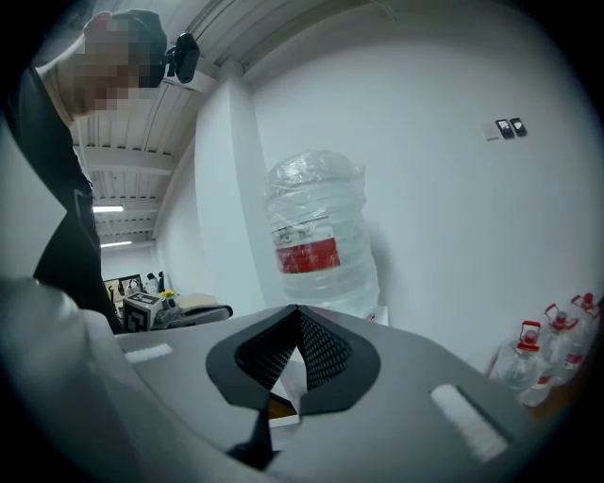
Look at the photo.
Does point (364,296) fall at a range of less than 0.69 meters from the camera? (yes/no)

yes

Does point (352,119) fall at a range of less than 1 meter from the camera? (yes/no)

yes

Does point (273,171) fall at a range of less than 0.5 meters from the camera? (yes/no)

yes

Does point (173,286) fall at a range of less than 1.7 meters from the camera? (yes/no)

no

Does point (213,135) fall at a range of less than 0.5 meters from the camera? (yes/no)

no

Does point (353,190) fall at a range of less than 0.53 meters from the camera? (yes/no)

yes

